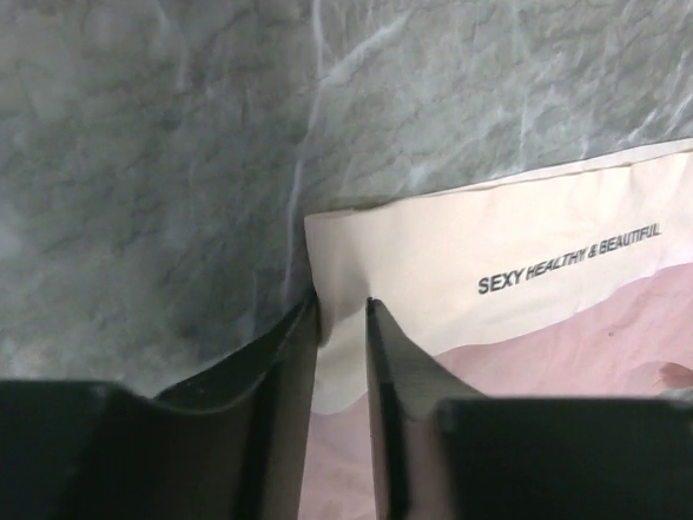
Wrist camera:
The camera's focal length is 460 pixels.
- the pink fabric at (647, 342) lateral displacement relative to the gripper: right 0.201 m
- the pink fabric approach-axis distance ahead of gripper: 0.071 m
